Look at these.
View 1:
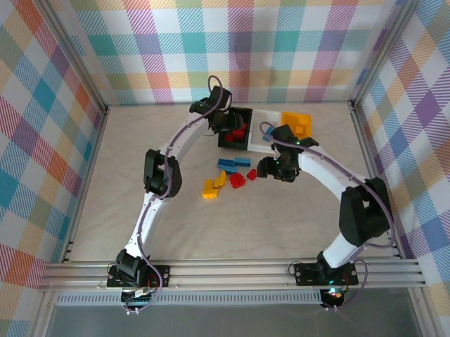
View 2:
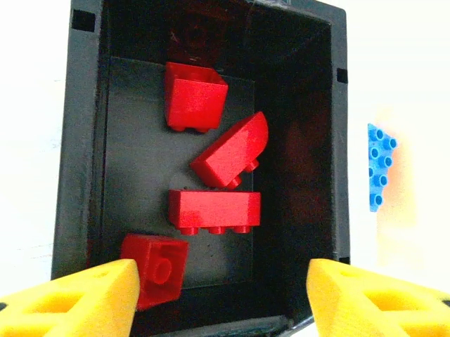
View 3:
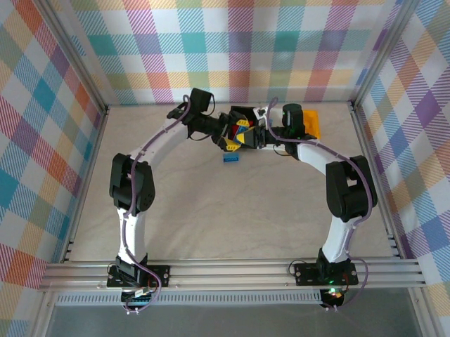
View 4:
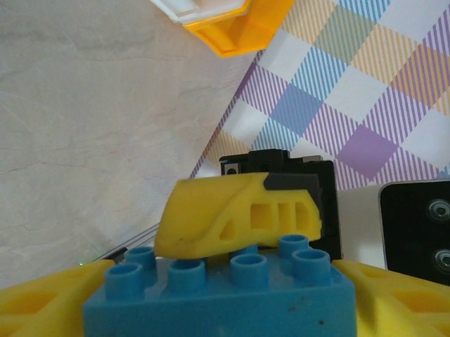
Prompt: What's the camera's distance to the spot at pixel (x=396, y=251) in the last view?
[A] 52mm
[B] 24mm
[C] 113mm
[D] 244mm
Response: [C]

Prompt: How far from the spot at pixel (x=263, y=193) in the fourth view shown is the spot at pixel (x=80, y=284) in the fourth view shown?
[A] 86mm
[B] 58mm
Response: [B]

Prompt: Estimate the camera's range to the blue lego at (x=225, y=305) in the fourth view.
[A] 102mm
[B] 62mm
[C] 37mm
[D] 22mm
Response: [B]

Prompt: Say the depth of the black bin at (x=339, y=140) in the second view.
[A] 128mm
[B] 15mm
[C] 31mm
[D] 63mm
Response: [A]

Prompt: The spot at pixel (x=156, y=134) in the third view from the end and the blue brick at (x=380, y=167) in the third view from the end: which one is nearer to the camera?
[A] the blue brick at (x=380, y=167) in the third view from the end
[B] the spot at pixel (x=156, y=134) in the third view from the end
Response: [B]

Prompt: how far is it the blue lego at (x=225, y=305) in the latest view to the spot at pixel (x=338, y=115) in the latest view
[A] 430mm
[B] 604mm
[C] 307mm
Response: [B]

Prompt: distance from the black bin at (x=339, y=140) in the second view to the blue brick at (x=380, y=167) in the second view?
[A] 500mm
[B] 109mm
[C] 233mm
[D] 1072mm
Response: [B]

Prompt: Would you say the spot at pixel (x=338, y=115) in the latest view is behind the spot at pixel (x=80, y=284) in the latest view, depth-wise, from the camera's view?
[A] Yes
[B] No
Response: [A]

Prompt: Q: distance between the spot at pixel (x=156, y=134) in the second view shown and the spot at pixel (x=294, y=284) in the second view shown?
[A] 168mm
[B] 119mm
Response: [B]

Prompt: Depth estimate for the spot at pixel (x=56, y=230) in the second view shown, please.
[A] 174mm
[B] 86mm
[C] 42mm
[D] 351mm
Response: [B]

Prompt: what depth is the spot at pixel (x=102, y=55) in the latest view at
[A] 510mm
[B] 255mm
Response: [B]

